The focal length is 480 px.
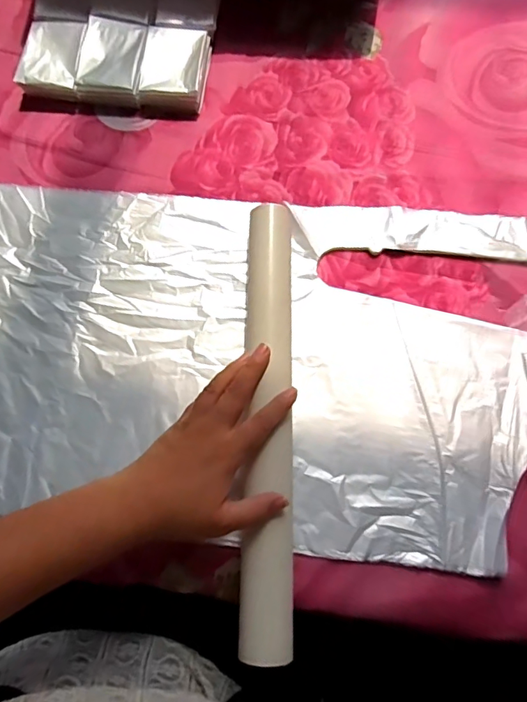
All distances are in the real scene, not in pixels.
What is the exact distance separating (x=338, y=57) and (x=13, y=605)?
56.8 cm

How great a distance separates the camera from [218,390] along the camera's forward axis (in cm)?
37.4

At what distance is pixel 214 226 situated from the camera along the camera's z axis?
461 millimetres

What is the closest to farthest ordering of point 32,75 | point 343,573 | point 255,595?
point 255,595 → point 343,573 → point 32,75

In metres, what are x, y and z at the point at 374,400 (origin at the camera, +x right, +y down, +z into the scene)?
(0.095, 0.042, 0.417)

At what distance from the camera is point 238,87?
19.84 inches

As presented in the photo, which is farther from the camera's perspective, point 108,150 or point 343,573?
point 108,150

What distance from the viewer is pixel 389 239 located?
0.447 m

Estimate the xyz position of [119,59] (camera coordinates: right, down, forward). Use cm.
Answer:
(-14.8, -30.1, 48.9)

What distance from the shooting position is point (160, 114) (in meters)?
0.498

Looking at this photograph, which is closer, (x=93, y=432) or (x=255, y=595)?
(x=255, y=595)

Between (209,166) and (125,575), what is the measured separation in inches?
14.95

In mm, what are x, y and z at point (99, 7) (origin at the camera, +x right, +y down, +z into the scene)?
(-173, -364, 499)

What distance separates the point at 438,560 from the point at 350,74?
47.7cm

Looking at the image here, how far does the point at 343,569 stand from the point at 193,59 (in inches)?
19.65

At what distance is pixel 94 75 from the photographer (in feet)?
1.591

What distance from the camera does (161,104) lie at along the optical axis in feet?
1.623

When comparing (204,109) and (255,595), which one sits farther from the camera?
(204,109)

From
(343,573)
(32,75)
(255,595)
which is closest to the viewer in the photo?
(255,595)

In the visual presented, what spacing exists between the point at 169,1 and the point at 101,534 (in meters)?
0.527

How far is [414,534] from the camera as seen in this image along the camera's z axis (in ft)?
1.262

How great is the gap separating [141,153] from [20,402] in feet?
0.889

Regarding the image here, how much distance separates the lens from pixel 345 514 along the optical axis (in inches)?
15.25
